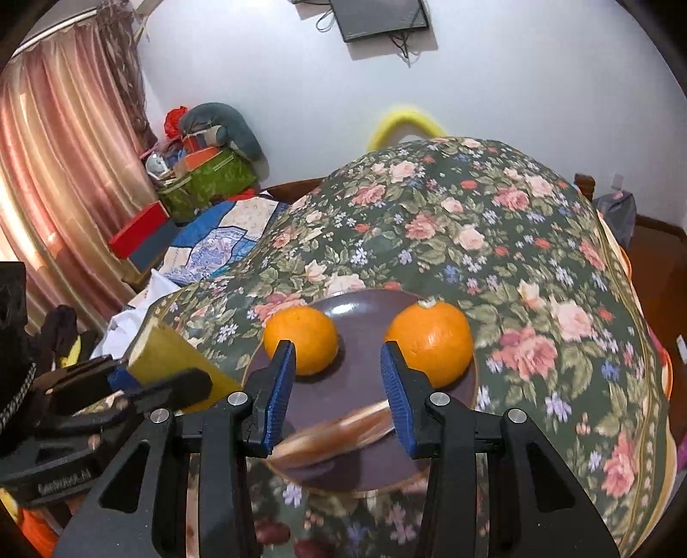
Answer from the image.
camera to the surface at (339,155) distance pls
Round it. Answer in a sentence. I'd say 136 centimetres.
Please determine how far apart the surface at (346,247) and the surface at (392,124) are. Round it. Tell me briefly. Just about 109 centimetres.
Between the surface at (339,155) and the surface at (455,332), how far is it? Round it. Tell me briefly. Approximately 141 centimetres.
How far away does the surface at (346,247) sit from the point where this was shot? Round it. Tell me briefly. Around 36 centimetres.
How far is the surface at (462,398) from me, looking through this camera? Round it. Tell me briefly. Estimated at 16 centimetres.
